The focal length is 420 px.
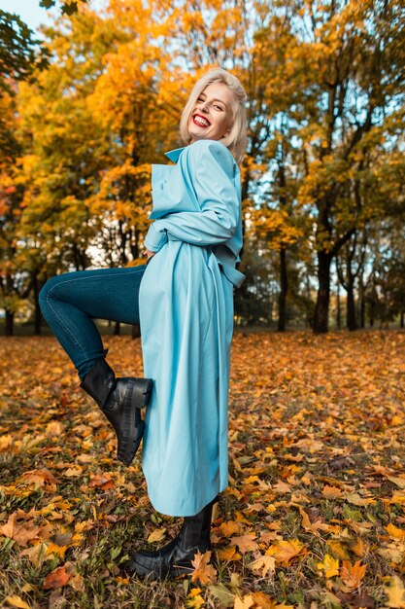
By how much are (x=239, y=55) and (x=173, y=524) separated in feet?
37.5

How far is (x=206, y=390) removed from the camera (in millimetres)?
1763

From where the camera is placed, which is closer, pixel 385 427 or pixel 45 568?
pixel 45 568

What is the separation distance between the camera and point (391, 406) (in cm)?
461

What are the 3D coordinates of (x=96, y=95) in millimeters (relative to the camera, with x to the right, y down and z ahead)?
(-2685, -5284, 10594)

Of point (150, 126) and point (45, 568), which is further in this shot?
point (150, 126)

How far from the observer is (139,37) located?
1081cm

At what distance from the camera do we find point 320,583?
175cm

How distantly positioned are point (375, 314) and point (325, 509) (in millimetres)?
23448

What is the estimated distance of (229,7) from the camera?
10133mm

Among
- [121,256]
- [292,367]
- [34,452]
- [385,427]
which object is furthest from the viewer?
[121,256]

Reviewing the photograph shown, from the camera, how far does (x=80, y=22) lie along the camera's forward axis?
11.6 metres

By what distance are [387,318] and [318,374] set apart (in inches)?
686

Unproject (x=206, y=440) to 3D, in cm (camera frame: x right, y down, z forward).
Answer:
(2, 57, 177)

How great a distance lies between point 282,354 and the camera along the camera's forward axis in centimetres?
913

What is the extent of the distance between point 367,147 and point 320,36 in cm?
276

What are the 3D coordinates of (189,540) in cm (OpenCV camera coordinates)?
(-6, 104, 184)

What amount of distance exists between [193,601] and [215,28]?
38.3ft

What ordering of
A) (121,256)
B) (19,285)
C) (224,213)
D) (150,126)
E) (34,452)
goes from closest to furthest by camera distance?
(224,213) → (34,452) → (150,126) → (121,256) → (19,285)

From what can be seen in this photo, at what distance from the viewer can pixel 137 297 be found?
6.45ft

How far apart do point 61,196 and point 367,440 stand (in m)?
11.2

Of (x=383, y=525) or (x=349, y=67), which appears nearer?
(x=383, y=525)

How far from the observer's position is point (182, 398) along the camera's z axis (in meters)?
1.65
